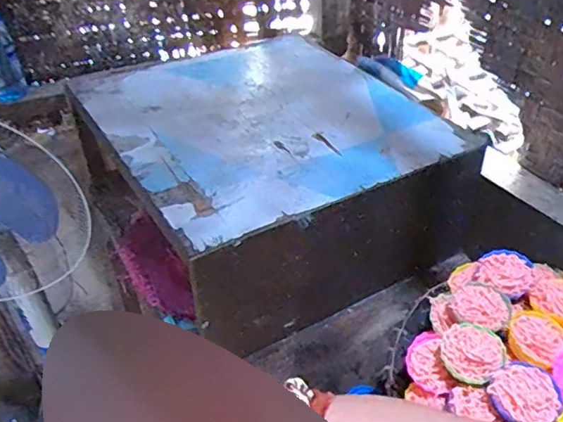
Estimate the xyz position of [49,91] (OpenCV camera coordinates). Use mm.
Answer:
(-482, -249, 1191)

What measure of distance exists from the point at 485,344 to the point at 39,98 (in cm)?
105.4

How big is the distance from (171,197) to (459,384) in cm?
46.2

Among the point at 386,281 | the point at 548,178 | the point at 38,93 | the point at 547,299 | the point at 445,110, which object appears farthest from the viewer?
the point at 445,110

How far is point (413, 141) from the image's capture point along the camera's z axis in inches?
36.35

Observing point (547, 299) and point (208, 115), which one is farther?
point (208, 115)

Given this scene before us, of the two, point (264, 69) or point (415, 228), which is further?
point (264, 69)

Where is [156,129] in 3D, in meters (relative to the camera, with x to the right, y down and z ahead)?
(-0.208, -0.137, 0.944)

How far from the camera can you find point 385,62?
4.702ft

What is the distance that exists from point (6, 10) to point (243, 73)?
495mm

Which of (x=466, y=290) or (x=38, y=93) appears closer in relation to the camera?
(x=466, y=290)

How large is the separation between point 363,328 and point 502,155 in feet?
1.66

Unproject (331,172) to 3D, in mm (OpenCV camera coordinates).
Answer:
(77, -59, 853)

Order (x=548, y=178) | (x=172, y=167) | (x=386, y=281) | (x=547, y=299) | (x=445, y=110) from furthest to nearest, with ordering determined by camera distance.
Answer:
(x=445, y=110) → (x=548, y=178) → (x=386, y=281) → (x=172, y=167) → (x=547, y=299)

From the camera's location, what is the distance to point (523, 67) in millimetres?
1060

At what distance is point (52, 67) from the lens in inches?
50.65

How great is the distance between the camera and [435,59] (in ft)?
5.11

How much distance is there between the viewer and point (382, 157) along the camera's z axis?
88.5 centimetres

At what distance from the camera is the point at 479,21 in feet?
3.70

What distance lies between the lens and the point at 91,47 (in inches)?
51.26

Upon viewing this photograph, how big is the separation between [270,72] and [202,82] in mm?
139

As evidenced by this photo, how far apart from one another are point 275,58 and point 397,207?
1.684 ft

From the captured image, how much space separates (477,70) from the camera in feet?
4.74
